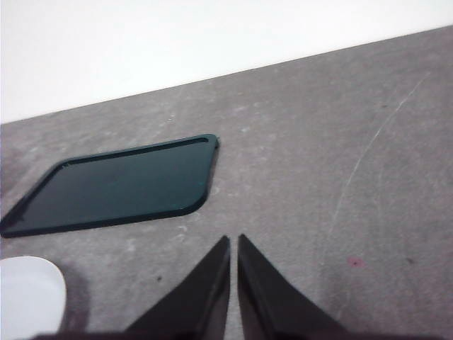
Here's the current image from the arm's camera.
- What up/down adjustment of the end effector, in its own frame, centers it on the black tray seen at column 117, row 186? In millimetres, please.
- 98 mm down.
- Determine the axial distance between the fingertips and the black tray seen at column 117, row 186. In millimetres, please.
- About 272 mm.
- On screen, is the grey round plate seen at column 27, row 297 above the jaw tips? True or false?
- False.
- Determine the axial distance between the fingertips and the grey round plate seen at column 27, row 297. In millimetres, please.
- About 122 mm.
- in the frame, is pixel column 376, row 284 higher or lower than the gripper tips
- Lower.
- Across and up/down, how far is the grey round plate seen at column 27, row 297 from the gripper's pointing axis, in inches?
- 7.2 in left, 5.5 in down.
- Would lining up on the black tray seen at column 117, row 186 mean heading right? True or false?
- False.
